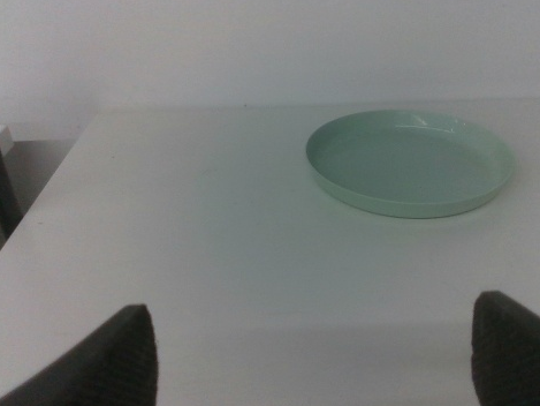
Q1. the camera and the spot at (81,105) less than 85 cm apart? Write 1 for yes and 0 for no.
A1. 1

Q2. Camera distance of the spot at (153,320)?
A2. 33.5 cm

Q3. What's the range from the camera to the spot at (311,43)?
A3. 59.4 cm

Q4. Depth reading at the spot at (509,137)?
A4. 54.1 cm

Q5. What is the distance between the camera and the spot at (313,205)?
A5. 44.3 cm

